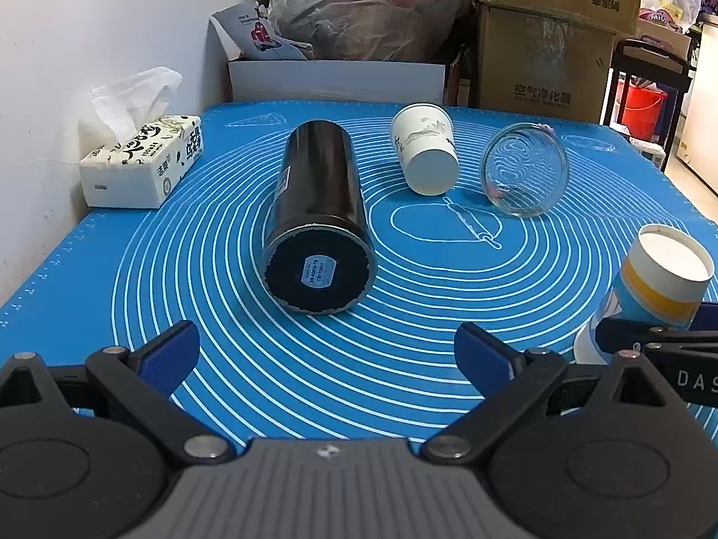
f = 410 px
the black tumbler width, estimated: 5.9 centimetres
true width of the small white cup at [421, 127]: 5.5 centimetres
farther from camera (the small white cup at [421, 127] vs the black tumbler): The small white cup
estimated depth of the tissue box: 35.4 centimetres
